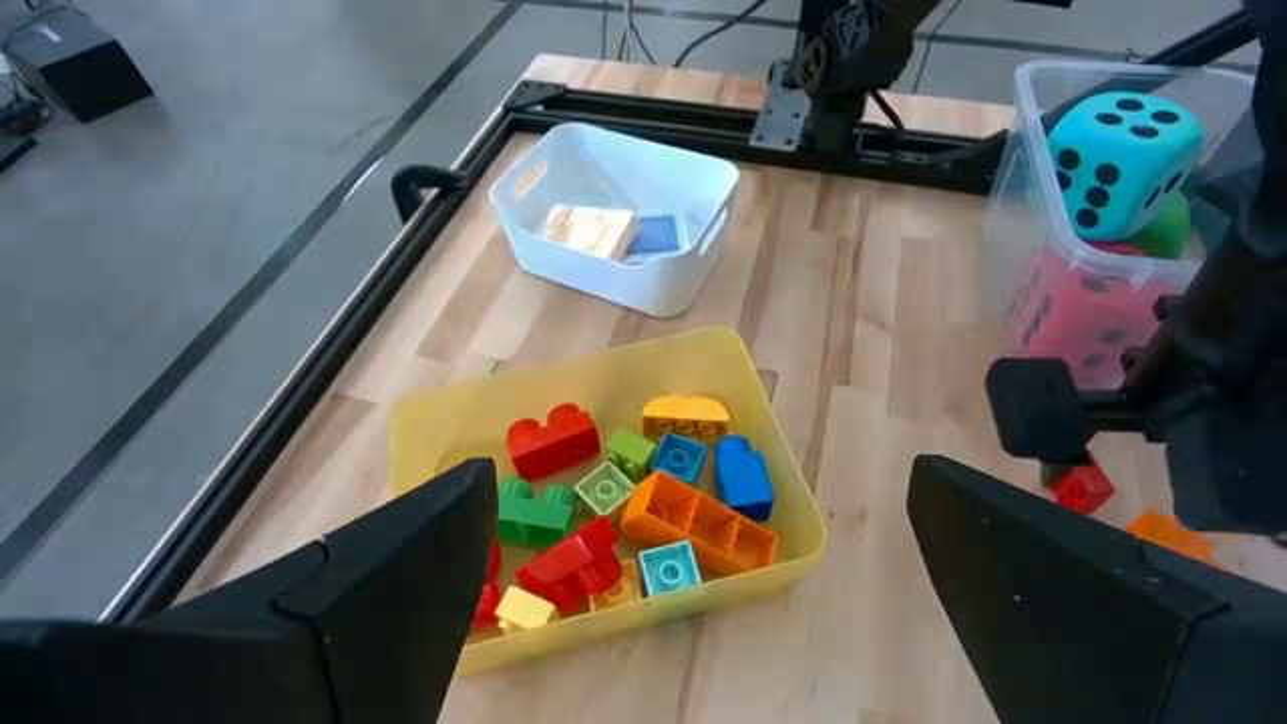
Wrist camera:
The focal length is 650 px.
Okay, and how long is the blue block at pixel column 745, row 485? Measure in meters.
roughly 0.06m
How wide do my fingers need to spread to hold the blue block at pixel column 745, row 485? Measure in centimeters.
roughly 4cm
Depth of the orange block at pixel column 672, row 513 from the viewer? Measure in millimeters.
roughly 418mm
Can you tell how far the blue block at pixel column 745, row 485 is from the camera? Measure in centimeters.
roughly 44cm
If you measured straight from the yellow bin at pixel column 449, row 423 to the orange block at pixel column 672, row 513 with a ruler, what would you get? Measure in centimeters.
roughly 18cm
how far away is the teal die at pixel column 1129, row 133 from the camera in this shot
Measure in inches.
roughly 18in
